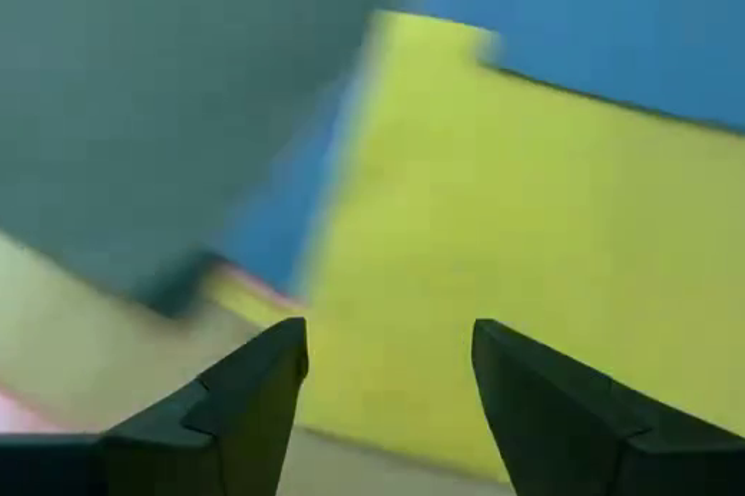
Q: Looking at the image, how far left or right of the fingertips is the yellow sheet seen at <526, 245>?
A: Just about 2.9 inches to the right.
